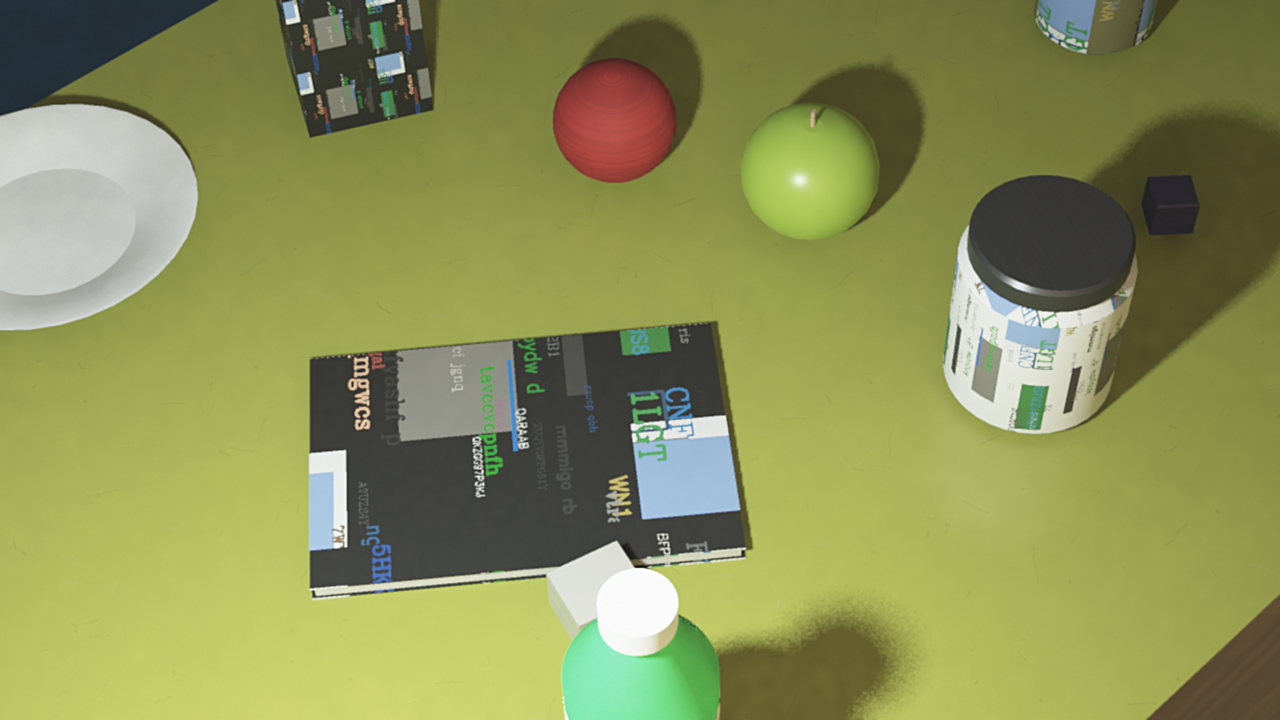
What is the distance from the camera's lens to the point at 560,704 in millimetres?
953

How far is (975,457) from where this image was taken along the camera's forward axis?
1035 millimetres

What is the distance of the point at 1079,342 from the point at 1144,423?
0.281ft

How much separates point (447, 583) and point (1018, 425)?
0.286 m

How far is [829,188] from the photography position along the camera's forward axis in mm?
1080

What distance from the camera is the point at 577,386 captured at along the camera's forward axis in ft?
3.467

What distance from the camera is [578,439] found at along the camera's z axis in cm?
103.6

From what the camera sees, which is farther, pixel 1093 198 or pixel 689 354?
pixel 689 354

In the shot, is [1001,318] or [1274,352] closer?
[1001,318]

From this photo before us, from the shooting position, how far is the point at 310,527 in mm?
1006

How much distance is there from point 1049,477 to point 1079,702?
12.4 centimetres

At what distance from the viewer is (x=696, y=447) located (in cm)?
103.1

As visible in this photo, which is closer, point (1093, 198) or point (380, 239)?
point (1093, 198)

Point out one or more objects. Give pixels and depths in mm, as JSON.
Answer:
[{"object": "jar", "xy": [1039, 303], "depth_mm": 967}, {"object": "book", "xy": [518, 460], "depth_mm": 1029}]

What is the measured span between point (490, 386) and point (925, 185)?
270 millimetres

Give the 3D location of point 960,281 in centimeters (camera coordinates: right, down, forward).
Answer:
(15.1, -3.7, 100.0)

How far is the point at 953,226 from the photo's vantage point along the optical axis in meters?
1.131

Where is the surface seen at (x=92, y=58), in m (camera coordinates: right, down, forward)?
(-0.620, -0.341, 2.401)
